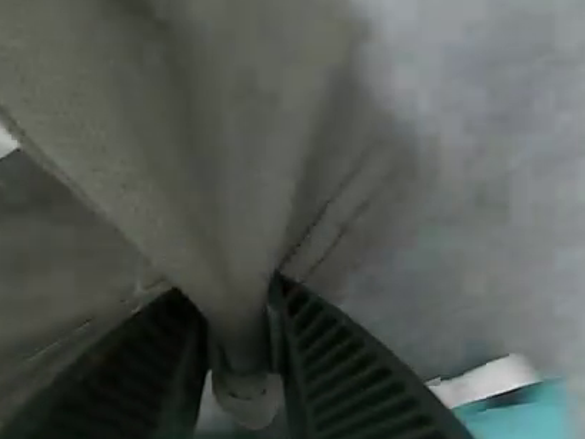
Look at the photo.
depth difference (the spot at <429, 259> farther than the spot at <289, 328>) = 0.116 meters.
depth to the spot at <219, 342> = 0.128 meters.
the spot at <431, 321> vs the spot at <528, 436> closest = The spot at <528, 436>.
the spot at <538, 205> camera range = 0.240 meters.
